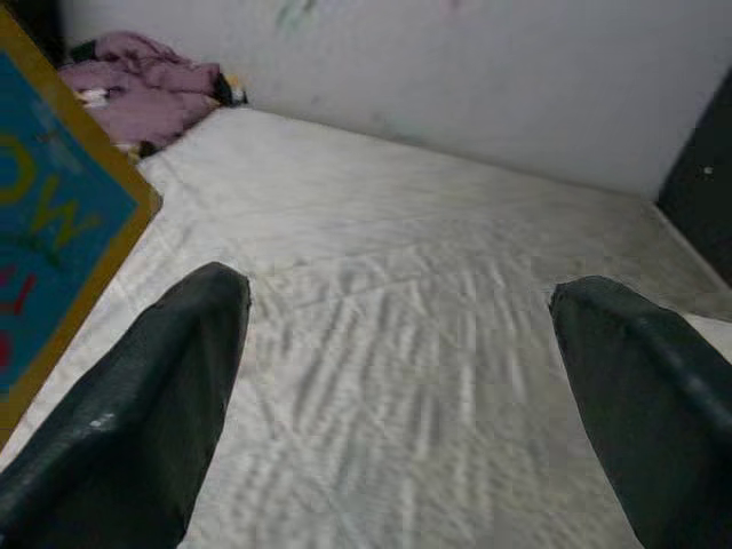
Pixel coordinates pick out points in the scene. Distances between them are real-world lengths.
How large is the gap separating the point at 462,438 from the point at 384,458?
10.3 centimetres

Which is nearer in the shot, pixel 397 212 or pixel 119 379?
pixel 119 379

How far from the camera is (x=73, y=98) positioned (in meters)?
0.237

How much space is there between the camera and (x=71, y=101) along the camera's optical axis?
9.30 inches

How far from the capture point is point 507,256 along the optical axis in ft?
3.094

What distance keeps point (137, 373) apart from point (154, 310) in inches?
0.60

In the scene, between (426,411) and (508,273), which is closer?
(426,411)

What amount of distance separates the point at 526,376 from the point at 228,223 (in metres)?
0.572

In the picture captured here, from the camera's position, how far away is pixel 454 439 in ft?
1.818

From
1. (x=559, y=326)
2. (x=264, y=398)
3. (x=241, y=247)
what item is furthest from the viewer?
(x=241, y=247)

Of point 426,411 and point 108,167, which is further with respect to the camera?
point 426,411

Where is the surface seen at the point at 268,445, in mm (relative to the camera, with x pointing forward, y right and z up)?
(504, -105, -190)

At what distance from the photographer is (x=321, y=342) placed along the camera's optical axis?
648mm

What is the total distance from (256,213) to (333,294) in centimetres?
27.4

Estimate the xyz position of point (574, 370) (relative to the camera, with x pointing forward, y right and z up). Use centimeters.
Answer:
(9.4, 4.2, -2.0)

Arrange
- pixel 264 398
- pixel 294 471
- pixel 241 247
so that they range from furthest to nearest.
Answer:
1. pixel 241 247
2. pixel 264 398
3. pixel 294 471

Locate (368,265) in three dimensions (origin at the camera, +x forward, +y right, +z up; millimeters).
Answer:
(825, 6, 6)

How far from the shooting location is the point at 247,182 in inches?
39.78

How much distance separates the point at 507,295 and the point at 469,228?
0.235 meters

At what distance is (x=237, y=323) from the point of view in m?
0.093

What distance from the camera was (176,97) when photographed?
4.124 feet

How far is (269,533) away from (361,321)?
0.326 meters

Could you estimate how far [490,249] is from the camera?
0.953 m
